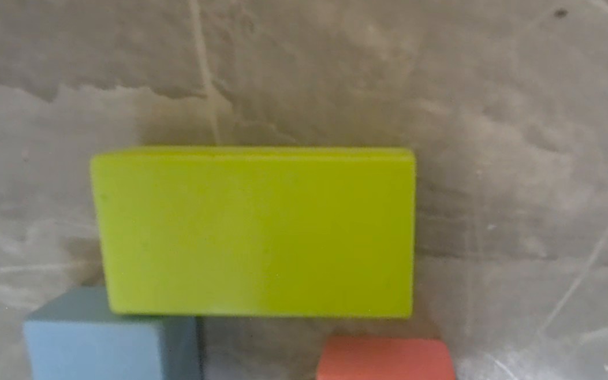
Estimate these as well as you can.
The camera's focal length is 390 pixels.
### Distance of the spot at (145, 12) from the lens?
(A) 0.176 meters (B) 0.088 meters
B

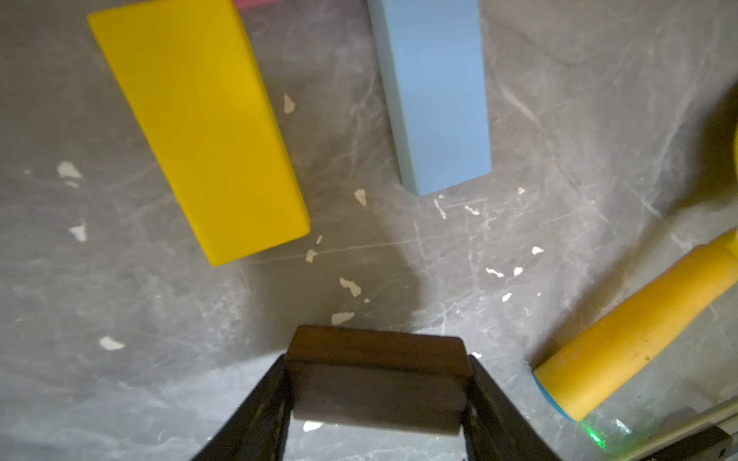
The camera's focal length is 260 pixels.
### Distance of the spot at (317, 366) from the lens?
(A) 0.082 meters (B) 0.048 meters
A

